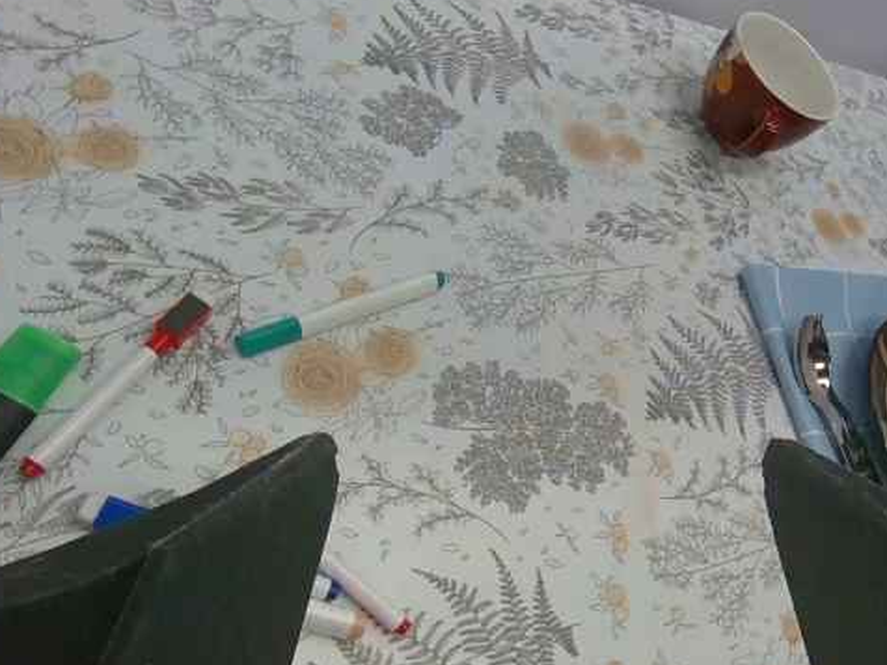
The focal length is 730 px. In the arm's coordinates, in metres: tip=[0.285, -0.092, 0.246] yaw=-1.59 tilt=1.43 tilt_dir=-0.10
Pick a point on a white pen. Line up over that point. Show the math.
White pen: at (373, 302)
Spot straight below the gripper: (299, 633)
Error right in the picture ~ 0.005 m
Error up in the picture ~ 0.169 m
Picture right, in the arm's axes = (cos(yaw), sin(yaw)) = (cos(-1.59), sin(-1.59)) = (-0.019, -1.000)
Picture up, in the arm's axes = (-sin(yaw), cos(yaw)) = (1.000, -0.019)
Move = error right * picture right + error up * picture up = 0.005 * (-0.019, -1.000) + 0.169 * (1.000, -0.019) = (0.169, -0.008) m
Goal = tip + move = (0.285, -0.092) + (0.169, -0.008) = (0.454, -0.100) m
Distance to move = sqrt(0.169**2 + (-0.008)**2) = 0.169 m
Lined up before moving (within 0.02 m)? 0.169 >= 0.02, so no
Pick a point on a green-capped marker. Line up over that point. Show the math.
Green-capped marker: at (30, 366)
Spot straight below the gripper: (299, 633)
Error right in the picture ~ -0.131 m
Error up in the picture ~ 0.090 m
Picture right, in the arm's axes = (cos(yaw), sin(yaw)) = (cos(-1.59), sin(-1.59)) = (-0.019, -1.000)
Picture up, in the arm's axes = (-sin(yaw), cos(yaw)) = (1.000, -0.019)
Move = error right * picture right + error up * picture up = -0.131 * (-0.019, -1.000) + 0.090 * (1.000, -0.019) = (0.092, 0.129) m
Goal = tip + move = (0.285, -0.092) + (0.092, 0.129) = (0.377, 0.037) m
Distance to move = sqrt(0.092**2 + 0.129**2) = 0.158 m
Lined up before moving (within 0.02 m)? 0.158 >= 0.02, so no
